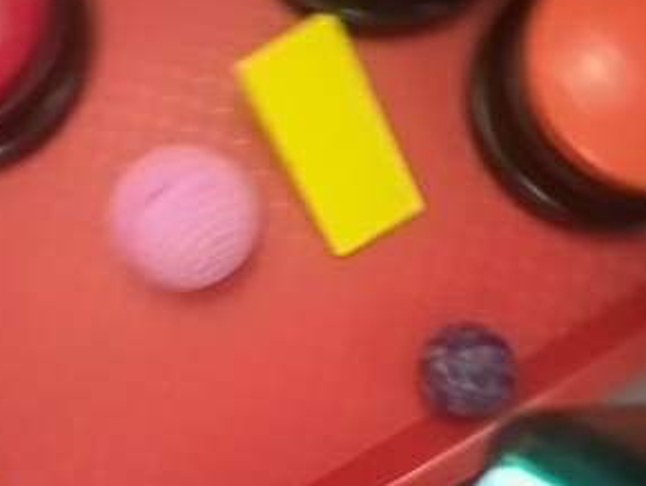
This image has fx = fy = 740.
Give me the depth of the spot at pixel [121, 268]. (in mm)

219 mm, roughly.

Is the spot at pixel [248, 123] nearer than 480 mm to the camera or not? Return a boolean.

True

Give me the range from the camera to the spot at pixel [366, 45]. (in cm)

About 23.4 cm from the camera.

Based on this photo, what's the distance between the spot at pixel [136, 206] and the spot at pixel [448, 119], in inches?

Roughly 4.0 in in a straight line.

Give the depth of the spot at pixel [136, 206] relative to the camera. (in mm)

Its depth is about 190 mm.

